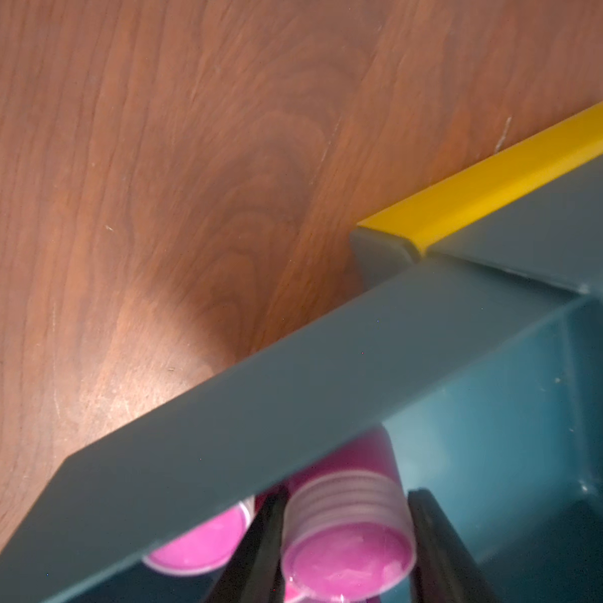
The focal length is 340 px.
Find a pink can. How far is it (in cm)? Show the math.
Location: (349, 528)
Edges: (283, 537), (406, 503)
Size in pixels = √((406 − 283)² + (537 − 503)²) = 128 px
True size ≈ 2.8 cm
Depth = focal length × true size ÷ size in pixels = 340 × 2.8 ÷ 128 = 7.4 cm
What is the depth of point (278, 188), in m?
0.18
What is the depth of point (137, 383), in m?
0.18
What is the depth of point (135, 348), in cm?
17.7
